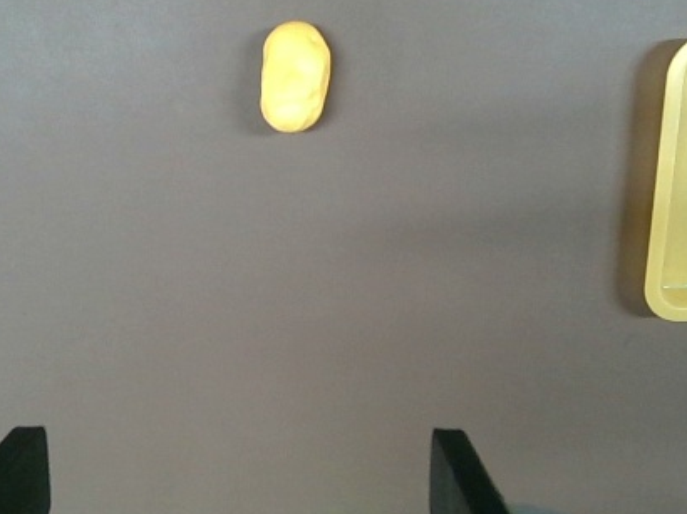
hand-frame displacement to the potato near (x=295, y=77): 21mm right; 152mm up; 390mm forward
